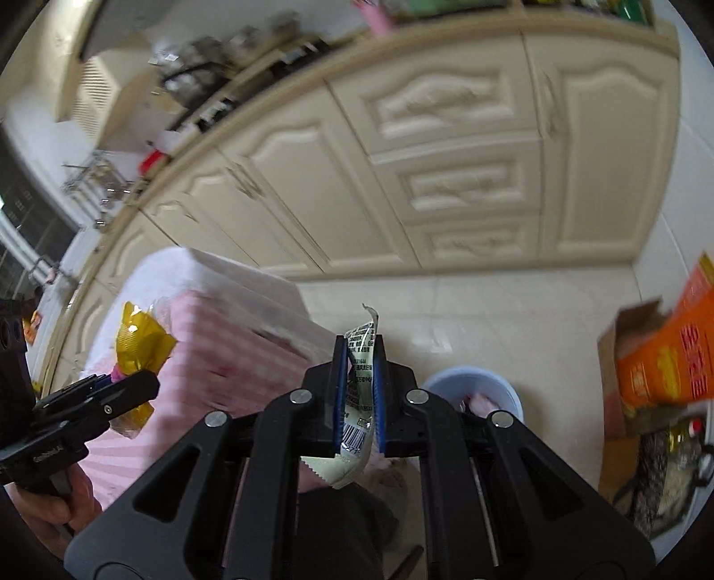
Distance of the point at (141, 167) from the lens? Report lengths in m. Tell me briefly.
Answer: Roughly 1.332 m from the viewpoint.
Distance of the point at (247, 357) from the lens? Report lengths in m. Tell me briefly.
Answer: Roughly 0.268 m from the viewpoint.
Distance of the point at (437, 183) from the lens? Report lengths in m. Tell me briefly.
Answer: Roughly 0.630 m from the viewpoint.
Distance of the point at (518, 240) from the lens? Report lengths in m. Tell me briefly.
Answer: Roughly 0.710 m from the viewpoint.
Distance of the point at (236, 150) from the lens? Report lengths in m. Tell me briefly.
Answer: Roughly 0.673 m from the viewpoint.
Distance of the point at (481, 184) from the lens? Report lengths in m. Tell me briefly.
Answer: Roughly 0.592 m from the viewpoint.
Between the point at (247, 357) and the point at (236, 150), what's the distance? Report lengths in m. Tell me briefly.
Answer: It comes to 0.642 m.
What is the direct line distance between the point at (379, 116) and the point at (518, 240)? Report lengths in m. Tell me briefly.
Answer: Approximately 0.522 m.
